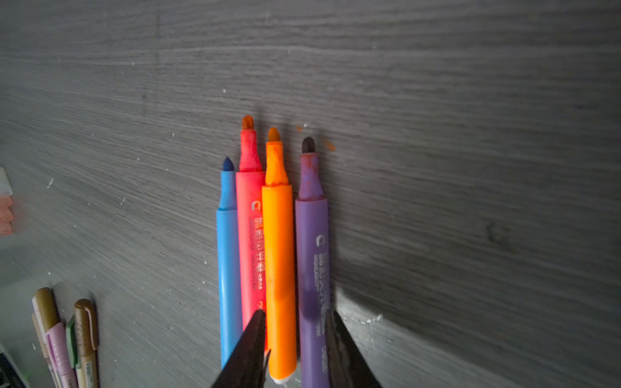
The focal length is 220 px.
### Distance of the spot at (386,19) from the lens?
Approx. 8.7 centimetres

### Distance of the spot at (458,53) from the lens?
Approx. 7.9 centimetres

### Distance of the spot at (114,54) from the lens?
Approx. 17.0 centimetres

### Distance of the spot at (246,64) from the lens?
Approx. 11.7 centimetres

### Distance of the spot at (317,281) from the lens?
Approx. 10.2 centimetres

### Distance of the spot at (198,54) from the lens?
Approx. 13.2 centimetres

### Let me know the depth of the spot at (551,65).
Approx. 6.9 centimetres

